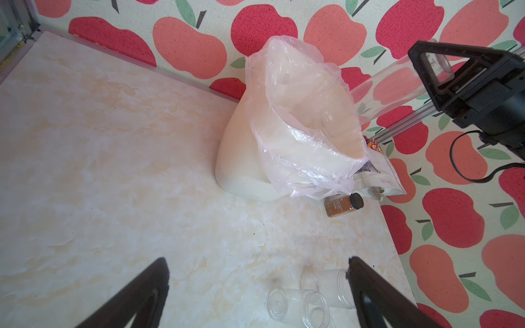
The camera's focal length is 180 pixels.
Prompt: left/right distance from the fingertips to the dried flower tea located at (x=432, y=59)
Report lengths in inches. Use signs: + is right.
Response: +7.4

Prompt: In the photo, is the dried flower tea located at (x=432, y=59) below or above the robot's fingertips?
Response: above

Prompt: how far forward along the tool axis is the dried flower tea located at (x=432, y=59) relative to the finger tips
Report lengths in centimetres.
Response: 16.1

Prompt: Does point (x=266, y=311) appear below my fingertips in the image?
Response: yes

